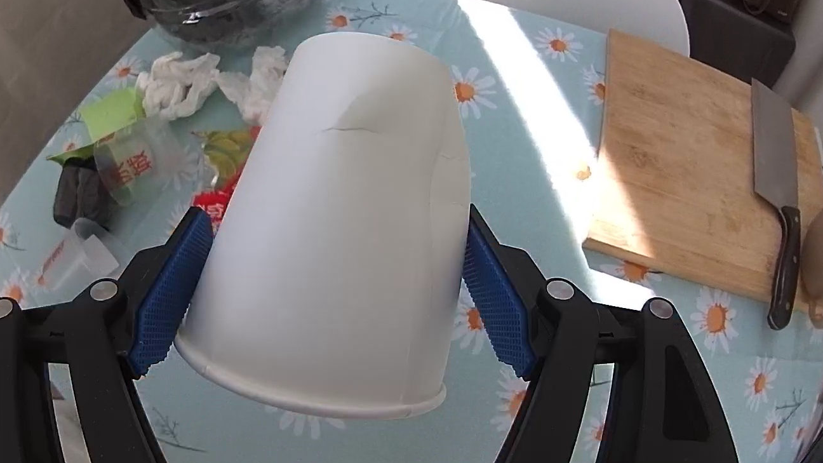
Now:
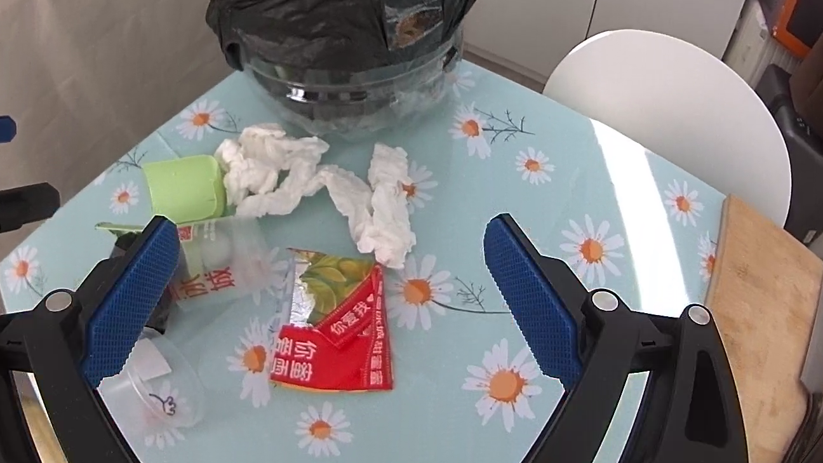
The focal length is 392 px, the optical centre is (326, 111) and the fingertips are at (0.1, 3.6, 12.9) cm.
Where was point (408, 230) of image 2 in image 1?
[281, 95]
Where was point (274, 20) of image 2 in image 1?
out of view
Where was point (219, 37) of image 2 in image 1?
out of view
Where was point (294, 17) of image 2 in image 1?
out of view
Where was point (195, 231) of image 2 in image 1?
[117, 134]
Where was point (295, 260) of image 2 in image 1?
[198, 141]
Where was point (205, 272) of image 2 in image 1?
[127, 159]
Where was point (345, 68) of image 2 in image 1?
out of view
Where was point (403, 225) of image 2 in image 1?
[277, 93]
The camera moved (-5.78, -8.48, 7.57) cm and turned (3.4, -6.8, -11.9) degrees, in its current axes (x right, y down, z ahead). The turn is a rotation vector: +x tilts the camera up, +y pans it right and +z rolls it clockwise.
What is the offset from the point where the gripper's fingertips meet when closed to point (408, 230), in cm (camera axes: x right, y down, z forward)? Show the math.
In image 1: (281, 95)
Lens distortion: small
Corrected for the turn = (281, 95) rotated by (-3.4, 6.8, 11.9) degrees = (329, 114)
Disparity in y = 114 - 230 = -116 px
Pixels from centre = 114 - 111 = 3 px
Depth = (focal length * move down - pixels from centre * move ahead) / disparity = (392 * (-8.48) - 3 * 7.57) / (-116) = (-3324.16 - 22.71) / (-116) = -3346.87 / (-116) = 28.9 cm
Right of the camera ~ 6.3 cm
Down from the camera ~ 9.1 cm
Offset = (right, down, depth) - fingertips = (6.3, 9.1, 28.9) - (0.1, 3.6, 12.9) = (6.2, 5.5, 16.0) cm
Between the fingers? no
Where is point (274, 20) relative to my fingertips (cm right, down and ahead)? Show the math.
In image 1: out of view, so can't triangulate
Depth ~ 27.0 cm
Right of the camera ~ -3.7 cm
Down from the camera ~ -6.5 cm
Offset = (right, down, depth) - fingertips = (-3.7, -6.5, 27.0) - (0.1, 3.6, 12.9) = (-3.8, -10.1, 14.1) cm
Between the fingers? no
